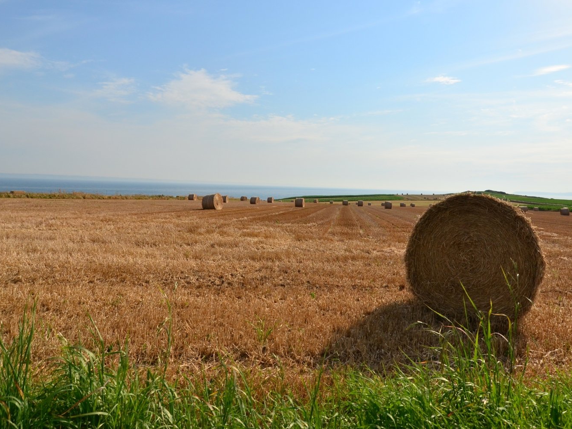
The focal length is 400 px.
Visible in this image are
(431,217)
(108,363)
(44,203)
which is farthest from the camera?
(44,203)

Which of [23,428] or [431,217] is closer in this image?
[23,428]

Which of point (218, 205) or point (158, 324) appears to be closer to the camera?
point (158, 324)

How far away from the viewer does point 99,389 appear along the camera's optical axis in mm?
2569

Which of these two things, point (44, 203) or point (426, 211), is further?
point (44, 203)

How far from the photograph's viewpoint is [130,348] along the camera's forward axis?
4849 millimetres

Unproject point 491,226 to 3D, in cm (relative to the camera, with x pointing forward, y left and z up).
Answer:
(659, -362, -22)

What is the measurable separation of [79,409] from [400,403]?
216cm

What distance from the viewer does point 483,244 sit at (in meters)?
6.64

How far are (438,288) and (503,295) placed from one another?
1.08 m

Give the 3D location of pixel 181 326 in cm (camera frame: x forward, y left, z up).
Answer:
(557, 139, -153)

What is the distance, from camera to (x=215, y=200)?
35110 mm

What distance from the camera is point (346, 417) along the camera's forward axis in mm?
2865

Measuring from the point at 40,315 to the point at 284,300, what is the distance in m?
3.57

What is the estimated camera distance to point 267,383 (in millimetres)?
3847

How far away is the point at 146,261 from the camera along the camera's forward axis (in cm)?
1001

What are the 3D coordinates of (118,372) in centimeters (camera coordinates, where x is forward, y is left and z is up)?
(278, 110, -105)

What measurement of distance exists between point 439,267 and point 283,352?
3590 millimetres

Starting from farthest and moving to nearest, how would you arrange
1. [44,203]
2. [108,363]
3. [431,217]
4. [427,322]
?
[44,203] → [431,217] → [427,322] → [108,363]

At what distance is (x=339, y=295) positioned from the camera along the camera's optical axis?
7.37 m

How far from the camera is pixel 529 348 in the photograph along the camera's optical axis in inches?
188

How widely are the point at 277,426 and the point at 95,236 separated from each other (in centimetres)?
1311

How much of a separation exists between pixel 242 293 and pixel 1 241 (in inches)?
336
